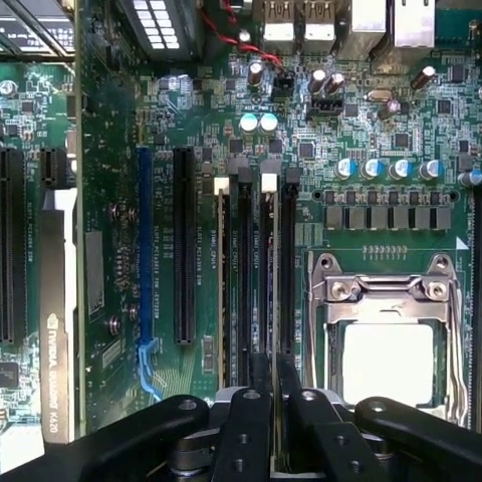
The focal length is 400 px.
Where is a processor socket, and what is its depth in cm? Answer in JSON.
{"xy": [385, 351], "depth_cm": 18.4}
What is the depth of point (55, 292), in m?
0.12
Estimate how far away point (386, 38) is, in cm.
16.6
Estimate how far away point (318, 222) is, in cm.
18.9
